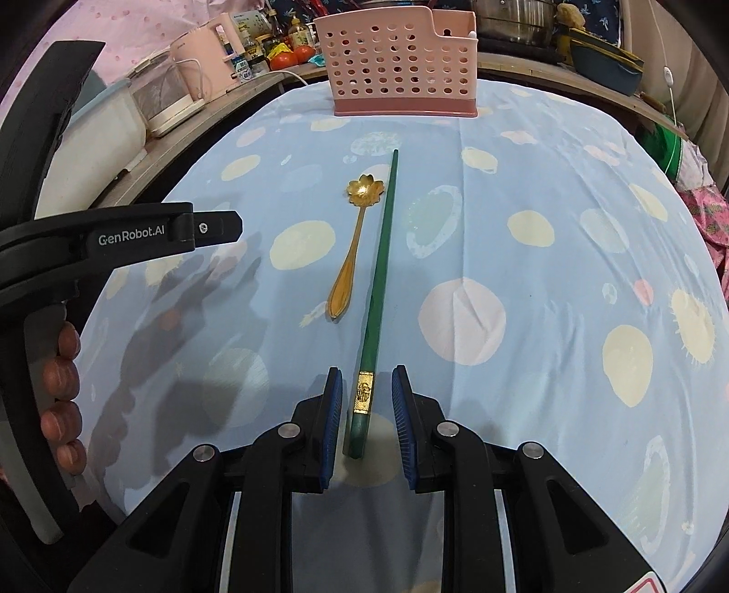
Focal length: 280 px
depth of pixel (x=339, y=205)
201 millimetres

From the camera's point of view, how much farther is pixel (x=427, y=140) than pixel (x=179, y=304)?
53 millimetres

Looking from the camera, how much further away is pixel (x=207, y=112) than pixel (x=331, y=391)?
298 millimetres

Camera-wise, pixel (x=183, y=112) or pixel (x=262, y=494), which is closer?
Pixel (x=262, y=494)

